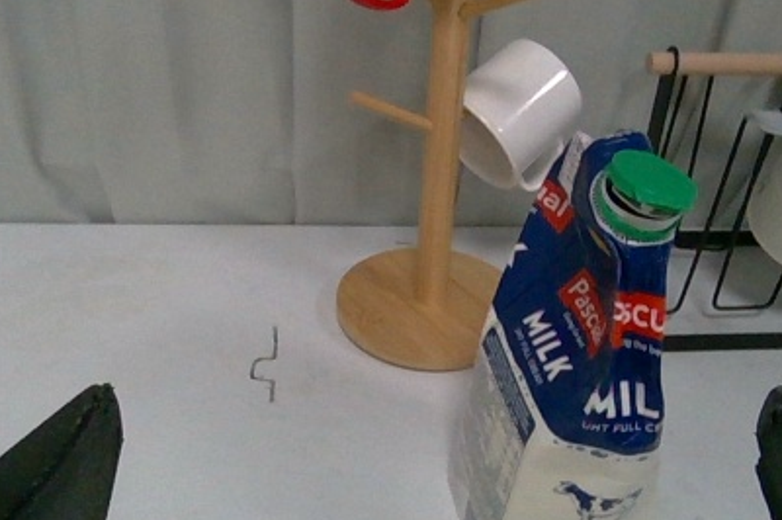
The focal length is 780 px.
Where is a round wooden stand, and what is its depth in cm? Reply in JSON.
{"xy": [399, 329], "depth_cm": 50.8}
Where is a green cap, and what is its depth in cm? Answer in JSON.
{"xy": [648, 178], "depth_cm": 26.7}
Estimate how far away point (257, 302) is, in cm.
55.4
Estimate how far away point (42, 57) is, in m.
0.538
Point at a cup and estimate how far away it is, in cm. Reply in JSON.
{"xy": [521, 100], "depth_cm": 46.5}
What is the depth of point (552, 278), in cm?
32.9
